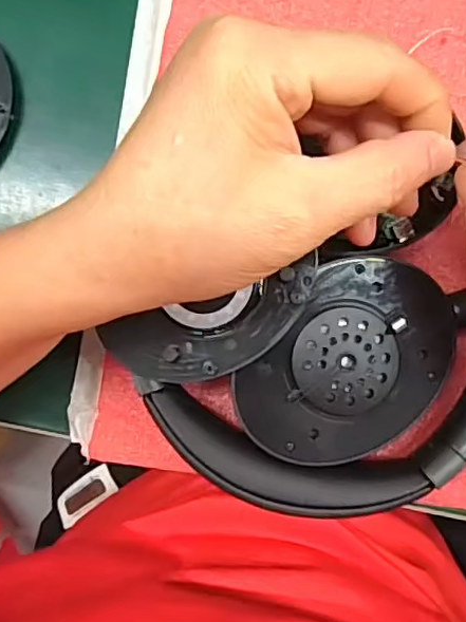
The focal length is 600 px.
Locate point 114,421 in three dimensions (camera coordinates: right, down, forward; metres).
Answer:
(-0.049, 0.046, 0.258)

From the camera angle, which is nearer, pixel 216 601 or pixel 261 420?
pixel 261 420

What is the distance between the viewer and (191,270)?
0.17m

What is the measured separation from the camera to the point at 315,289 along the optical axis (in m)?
0.23

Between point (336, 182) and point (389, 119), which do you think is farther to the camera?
point (389, 119)

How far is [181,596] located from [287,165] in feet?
0.66

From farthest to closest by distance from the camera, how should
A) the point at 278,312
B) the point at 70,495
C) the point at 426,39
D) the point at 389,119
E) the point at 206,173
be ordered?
the point at 70,495 → the point at 426,39 → the point at 278,312 → the point at 389,119 → the point at 206,173

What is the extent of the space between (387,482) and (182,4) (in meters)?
0.21

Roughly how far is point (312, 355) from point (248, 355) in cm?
2.4

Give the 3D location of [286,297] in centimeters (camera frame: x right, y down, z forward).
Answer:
(2.1, -0.5, 22.7)

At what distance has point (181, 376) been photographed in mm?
227

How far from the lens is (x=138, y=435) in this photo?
259 mm

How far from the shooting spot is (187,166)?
0.15m

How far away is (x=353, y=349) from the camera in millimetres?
227

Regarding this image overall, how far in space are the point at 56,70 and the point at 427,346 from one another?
0.654 feet

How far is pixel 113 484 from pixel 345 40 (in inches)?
15.67

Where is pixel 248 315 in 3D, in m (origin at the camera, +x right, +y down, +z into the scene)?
(0.006, 0.002, 0.228)

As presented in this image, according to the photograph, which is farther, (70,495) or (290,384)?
(70,495)

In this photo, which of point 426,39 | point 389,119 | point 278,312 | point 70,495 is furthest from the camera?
point 70,495

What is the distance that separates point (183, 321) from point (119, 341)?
0.96 inches

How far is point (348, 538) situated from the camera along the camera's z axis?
385mm

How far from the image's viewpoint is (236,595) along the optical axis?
0.28 meters

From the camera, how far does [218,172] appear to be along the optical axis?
0.15 meters
